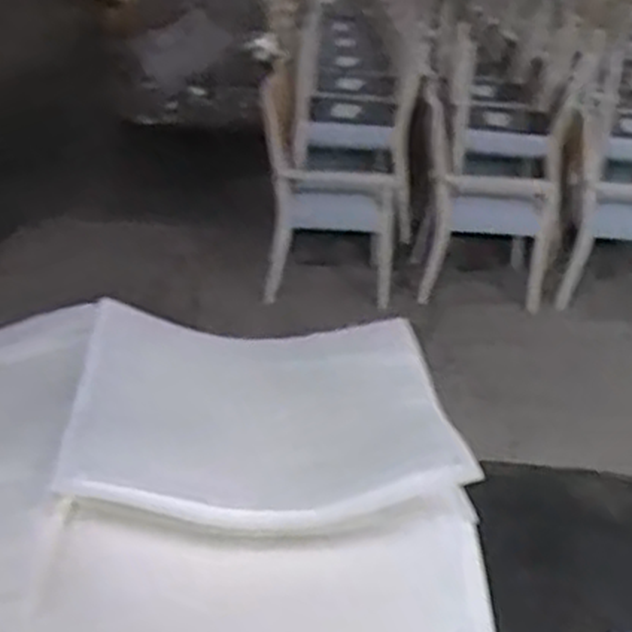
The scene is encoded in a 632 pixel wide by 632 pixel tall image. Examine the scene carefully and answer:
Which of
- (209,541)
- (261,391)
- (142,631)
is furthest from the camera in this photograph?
(261,391)

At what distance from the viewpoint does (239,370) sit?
5.082ft

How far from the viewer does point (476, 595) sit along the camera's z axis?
1191 millimetres

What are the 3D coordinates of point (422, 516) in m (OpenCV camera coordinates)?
(0.151, 0.284, 1.283)

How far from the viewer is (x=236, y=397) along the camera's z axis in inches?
59.05

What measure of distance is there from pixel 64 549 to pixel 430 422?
0.558 meters

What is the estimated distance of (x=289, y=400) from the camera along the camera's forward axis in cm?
149.1

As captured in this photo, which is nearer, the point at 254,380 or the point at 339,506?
the point at 339,506

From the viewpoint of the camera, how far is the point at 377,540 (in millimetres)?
1270

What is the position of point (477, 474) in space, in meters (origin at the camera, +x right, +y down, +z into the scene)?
(0.233, 0.229, 1.306)

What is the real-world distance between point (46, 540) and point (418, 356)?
0.753 m

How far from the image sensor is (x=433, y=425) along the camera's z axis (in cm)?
138.5

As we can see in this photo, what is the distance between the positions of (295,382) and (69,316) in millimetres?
443

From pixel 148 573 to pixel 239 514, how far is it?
154mm

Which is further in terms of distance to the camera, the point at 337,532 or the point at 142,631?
the point at 337,532

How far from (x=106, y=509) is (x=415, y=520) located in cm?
42.5

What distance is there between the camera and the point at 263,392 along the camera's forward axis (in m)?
1.516

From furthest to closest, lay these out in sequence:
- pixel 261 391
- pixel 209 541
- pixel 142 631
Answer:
pixel 261 391, pixel 209 541, pixel 142 631

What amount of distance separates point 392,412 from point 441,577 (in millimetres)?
295

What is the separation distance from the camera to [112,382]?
1492 millimetres

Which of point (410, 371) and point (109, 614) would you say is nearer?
point (109, 614)

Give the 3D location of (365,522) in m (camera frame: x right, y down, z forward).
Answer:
(0.071, 0.292, 1.284)

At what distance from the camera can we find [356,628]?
1.150 m
